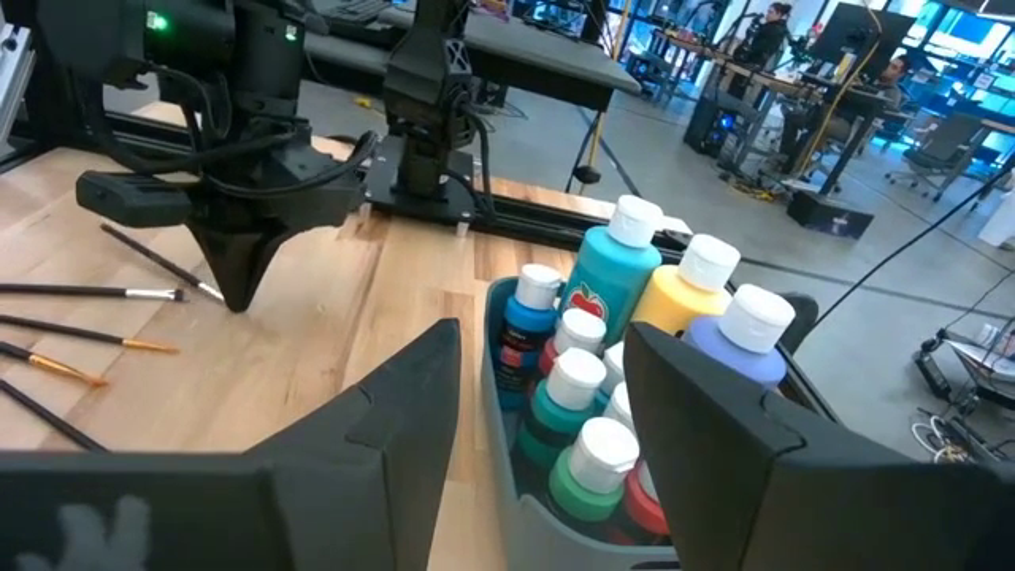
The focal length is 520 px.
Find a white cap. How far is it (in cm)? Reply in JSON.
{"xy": [758, 316], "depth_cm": 23.5}
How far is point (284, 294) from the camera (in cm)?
41.3
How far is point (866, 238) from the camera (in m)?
4.036
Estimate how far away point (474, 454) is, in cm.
33.0
